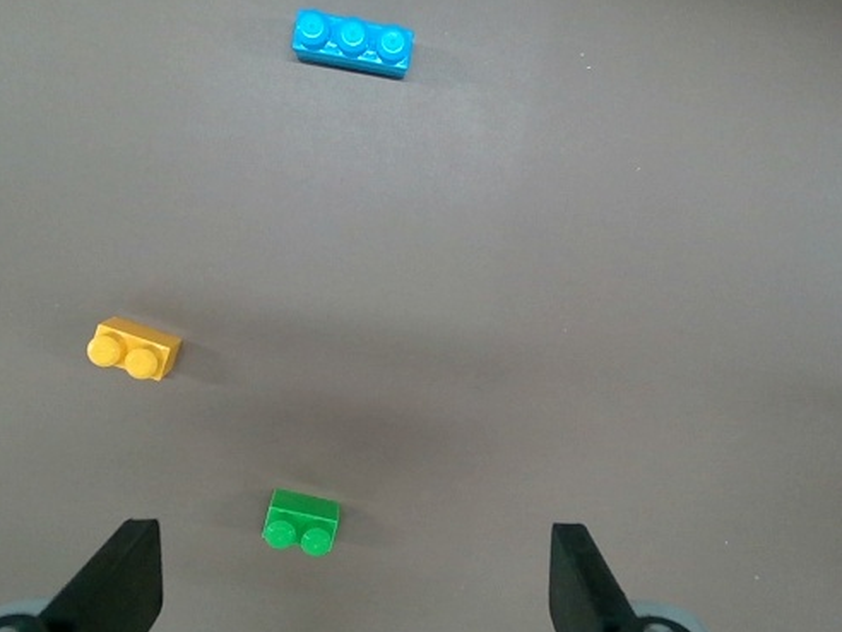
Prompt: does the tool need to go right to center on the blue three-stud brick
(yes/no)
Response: No

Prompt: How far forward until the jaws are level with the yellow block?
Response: Approx. 15.2 inches

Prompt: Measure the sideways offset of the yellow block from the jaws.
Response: Left by 8.6 inches

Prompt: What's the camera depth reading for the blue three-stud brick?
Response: Approx. 20.8 inches

